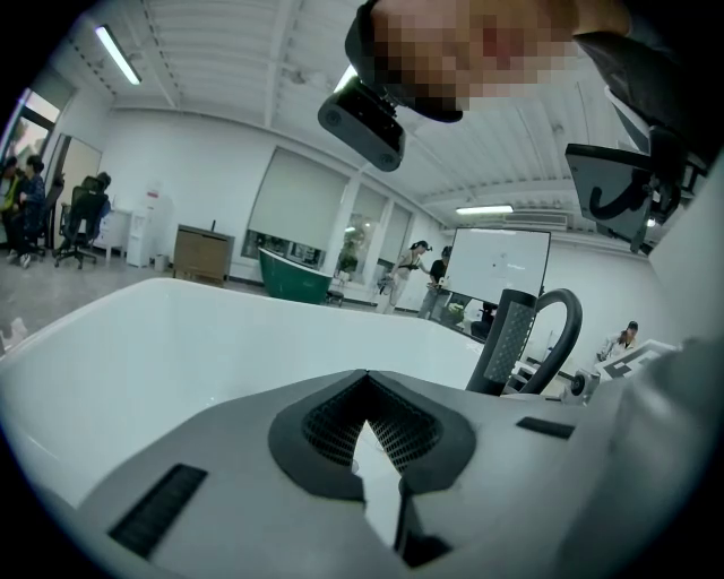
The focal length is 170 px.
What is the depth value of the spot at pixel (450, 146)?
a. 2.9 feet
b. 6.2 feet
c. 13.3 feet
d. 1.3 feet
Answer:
b
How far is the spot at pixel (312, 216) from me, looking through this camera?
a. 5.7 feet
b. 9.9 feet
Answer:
b
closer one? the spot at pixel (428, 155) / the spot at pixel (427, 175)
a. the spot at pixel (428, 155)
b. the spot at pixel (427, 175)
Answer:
a
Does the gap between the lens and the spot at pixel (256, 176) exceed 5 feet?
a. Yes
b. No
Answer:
a
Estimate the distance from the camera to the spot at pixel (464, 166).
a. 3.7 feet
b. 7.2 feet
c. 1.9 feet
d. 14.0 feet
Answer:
b
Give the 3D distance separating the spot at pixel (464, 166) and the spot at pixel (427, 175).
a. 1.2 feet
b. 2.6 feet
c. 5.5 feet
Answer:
b
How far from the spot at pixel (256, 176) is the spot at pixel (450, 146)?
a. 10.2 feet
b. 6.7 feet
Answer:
a
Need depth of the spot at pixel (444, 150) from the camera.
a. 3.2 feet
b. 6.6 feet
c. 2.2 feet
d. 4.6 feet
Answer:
b
